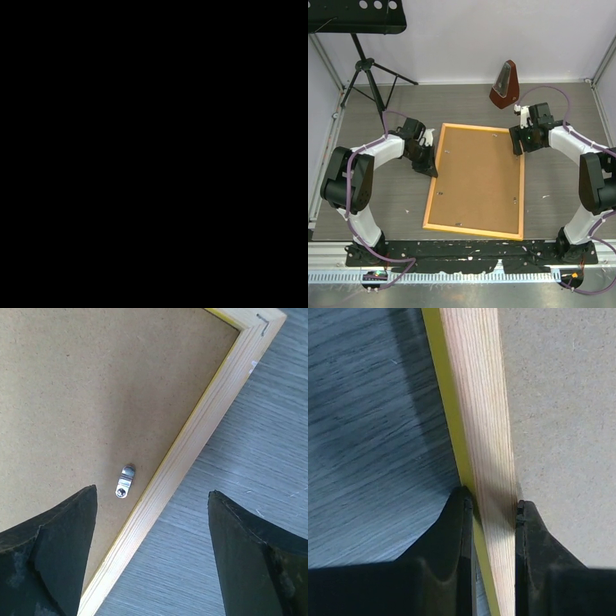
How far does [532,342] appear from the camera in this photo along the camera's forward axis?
0.125m

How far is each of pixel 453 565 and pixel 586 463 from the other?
10.5cm

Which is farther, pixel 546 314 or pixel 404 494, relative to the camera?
pixel 404 494

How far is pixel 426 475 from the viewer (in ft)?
0.469

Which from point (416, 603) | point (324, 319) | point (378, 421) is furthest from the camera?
point (378, 421)

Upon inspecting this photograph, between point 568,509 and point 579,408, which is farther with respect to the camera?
point 568,509

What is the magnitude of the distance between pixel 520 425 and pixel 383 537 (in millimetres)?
67

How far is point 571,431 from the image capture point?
15.3 cm

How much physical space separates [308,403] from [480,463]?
5.8 centimetres

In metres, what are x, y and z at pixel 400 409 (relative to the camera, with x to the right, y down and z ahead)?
(-0.019, -0.017, 0.125)

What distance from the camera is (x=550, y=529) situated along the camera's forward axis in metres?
0.185

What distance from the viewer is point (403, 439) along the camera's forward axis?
0.431ft

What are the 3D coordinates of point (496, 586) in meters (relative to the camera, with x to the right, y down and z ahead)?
(0.016, 0.058, 0.179)

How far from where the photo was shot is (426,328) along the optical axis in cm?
11.3

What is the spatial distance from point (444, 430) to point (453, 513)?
0.031m

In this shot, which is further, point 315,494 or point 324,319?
point 315,494

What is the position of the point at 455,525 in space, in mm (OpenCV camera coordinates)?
(-1, 18, 109)

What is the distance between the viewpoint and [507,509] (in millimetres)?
155

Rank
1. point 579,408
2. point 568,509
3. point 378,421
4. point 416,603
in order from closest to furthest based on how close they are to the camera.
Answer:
point 416,603
point 378,421
point 579,408
point 568,509

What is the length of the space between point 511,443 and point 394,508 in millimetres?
50

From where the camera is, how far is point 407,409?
126mm

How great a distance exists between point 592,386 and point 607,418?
0.020 m

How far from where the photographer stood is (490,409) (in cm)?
13.0
